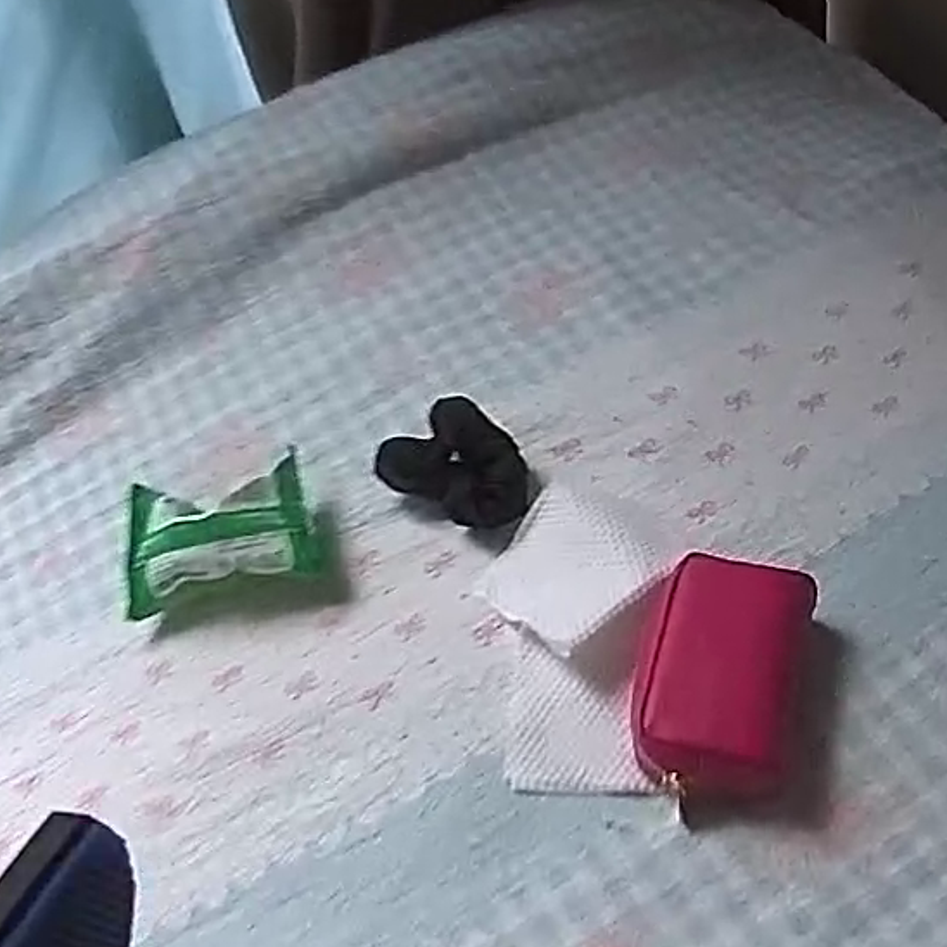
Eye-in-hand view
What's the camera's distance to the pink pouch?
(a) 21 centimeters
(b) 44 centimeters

b

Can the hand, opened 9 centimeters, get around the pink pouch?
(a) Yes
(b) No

a

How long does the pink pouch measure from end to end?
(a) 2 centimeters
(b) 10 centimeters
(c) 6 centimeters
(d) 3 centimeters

b

